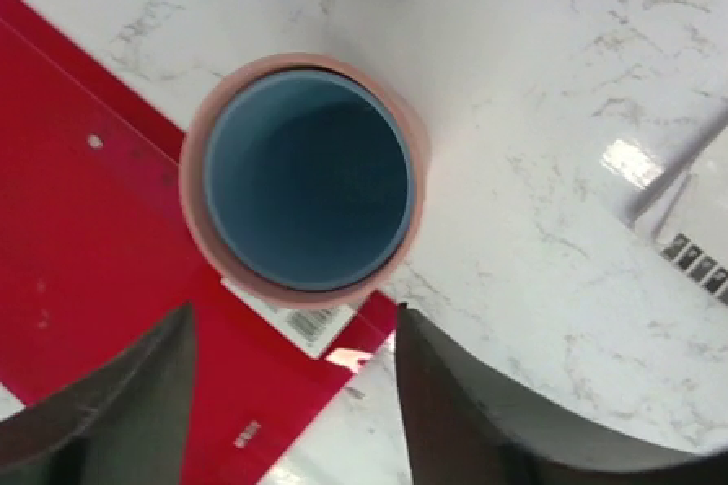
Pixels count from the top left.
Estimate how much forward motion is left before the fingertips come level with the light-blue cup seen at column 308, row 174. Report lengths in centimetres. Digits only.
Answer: 14.7
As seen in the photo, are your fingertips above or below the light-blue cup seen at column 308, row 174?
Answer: below
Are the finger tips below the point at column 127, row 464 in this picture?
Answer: no
